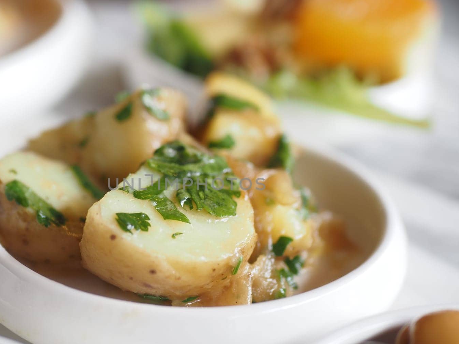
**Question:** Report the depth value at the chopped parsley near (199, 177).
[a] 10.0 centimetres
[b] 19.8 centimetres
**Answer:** [b]

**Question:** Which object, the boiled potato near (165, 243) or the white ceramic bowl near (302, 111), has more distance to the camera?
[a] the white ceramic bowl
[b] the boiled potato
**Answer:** [a]

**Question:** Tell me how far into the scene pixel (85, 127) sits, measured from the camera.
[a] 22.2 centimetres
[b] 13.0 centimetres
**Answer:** [a]

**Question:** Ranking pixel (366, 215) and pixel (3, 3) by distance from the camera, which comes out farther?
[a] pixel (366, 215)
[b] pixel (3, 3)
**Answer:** [b]

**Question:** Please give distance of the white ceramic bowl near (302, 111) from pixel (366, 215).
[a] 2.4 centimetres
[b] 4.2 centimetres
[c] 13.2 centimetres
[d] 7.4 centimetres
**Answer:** [c]

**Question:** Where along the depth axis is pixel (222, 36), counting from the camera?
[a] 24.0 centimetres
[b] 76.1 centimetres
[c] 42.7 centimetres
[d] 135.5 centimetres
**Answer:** [c]

